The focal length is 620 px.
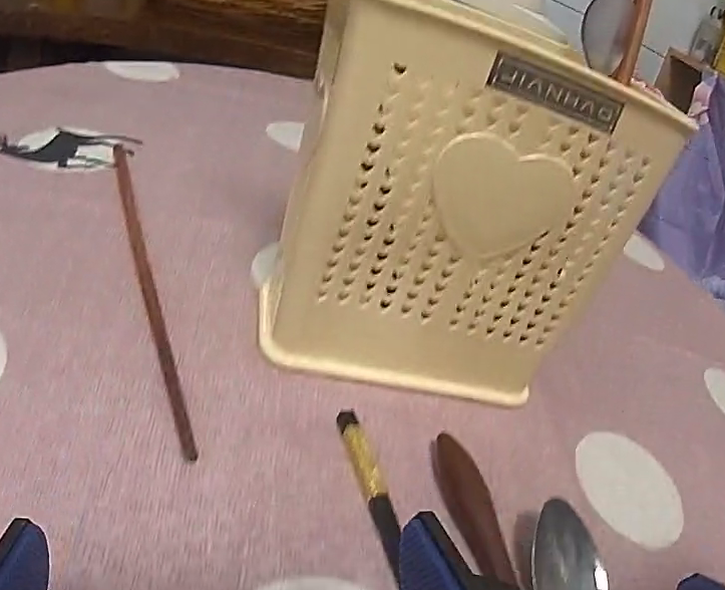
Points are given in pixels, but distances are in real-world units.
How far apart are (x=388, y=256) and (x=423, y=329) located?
40mm

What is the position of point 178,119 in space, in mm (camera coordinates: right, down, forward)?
(-134, -136, 442)

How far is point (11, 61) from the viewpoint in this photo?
0.709 metres

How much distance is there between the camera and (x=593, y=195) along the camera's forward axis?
22.0 cm

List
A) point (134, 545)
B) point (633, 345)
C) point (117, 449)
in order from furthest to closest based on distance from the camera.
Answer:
point (633, 345) > point (117, 449) > point (134, 545)

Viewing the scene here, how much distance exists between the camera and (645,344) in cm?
39.5

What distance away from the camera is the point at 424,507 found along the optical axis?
0.221 meters

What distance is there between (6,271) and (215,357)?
0.108m

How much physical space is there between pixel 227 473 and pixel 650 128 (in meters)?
0.198

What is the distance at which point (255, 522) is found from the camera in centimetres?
19.1

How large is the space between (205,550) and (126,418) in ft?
0.195

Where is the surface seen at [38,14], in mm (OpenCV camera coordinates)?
(-394, -381, 661)

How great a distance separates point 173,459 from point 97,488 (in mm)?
30

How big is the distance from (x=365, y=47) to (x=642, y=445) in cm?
24.6

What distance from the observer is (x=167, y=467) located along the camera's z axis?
196 mm

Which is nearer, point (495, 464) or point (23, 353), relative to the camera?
point (23, 353)

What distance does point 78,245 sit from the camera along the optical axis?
0.917ft

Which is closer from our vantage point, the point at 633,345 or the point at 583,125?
the point at 583,125

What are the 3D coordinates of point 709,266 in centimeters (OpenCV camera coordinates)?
(61.9, -6.6, 96.3)

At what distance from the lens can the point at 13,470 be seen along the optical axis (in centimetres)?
17.1

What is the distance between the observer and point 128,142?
386mm

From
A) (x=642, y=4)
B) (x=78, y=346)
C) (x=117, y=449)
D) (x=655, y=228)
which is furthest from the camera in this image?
(x=655, y=228)
